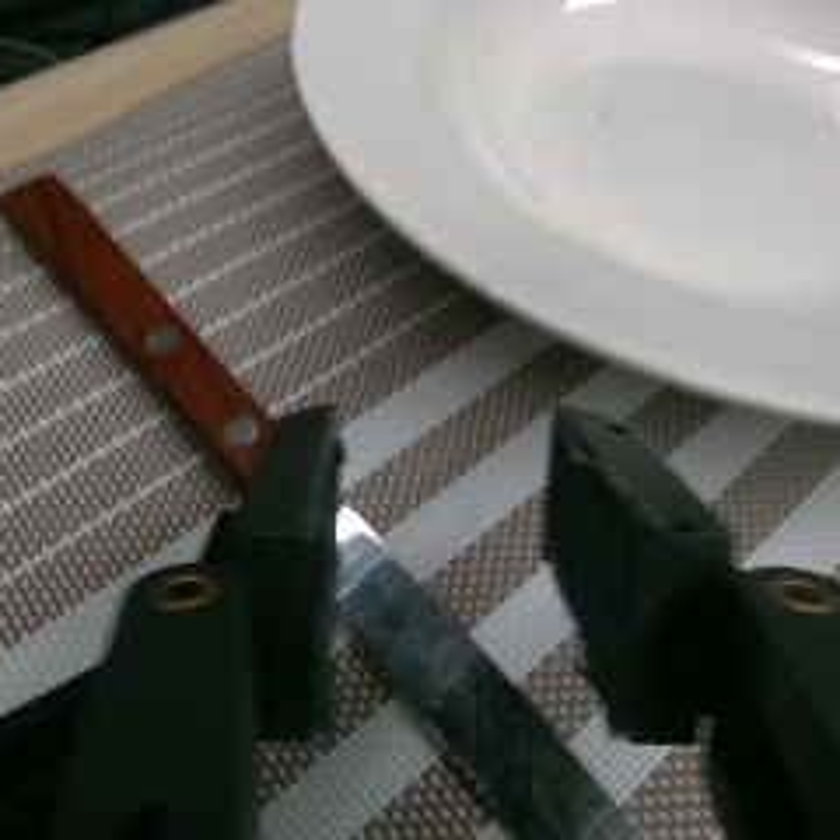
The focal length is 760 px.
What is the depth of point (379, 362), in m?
0.159
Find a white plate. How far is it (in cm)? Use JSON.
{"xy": [778, 190], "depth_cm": 18.4}
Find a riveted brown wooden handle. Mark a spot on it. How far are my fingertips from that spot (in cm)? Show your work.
Where the fingertips would meet: at (443, 470), depth ~ 11.4 cm
Riveted brown wooden handle: at (40, 204), depth ~ 17.0 cm
Ahead = object depth - fingertip depth = 17.0 - 11.4 = 5.6 cm
Right of the fingertips ~ -8.6 cm
Down from the fingertips ~ -5.6 cm
Total distance = sqrt(ahead**2 + right**2 + down**2) = sqrt(5.6**2 + (-8.6)**2 + (-5.6)**2) = 11.7 cm
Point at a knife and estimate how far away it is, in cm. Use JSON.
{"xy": [551, 799], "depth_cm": 11.3}
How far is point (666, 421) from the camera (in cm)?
15.3
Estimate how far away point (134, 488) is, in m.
0.141
